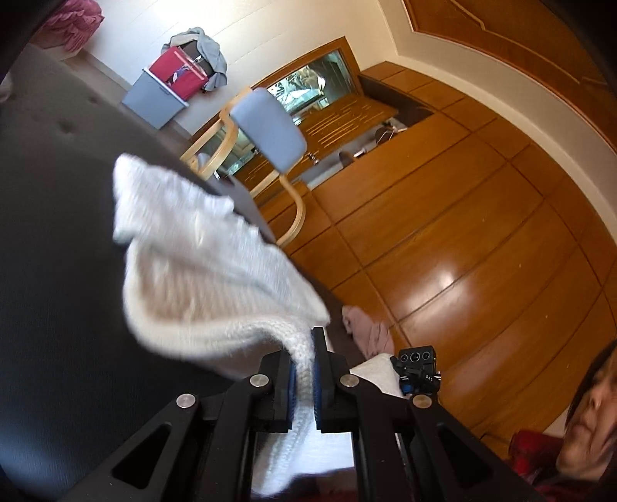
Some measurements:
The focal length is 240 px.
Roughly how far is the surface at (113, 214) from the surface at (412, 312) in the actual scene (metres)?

1.30m.

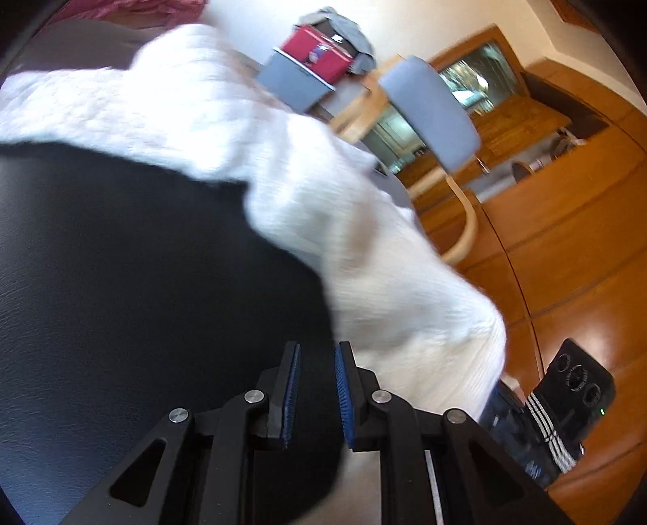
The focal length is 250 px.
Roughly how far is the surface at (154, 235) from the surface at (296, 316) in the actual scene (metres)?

0.10m.

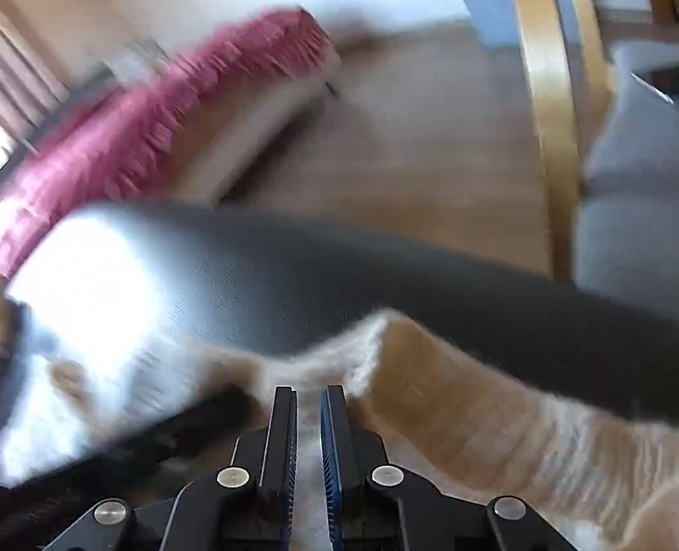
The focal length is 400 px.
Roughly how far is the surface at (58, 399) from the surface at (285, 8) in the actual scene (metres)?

1.96m.

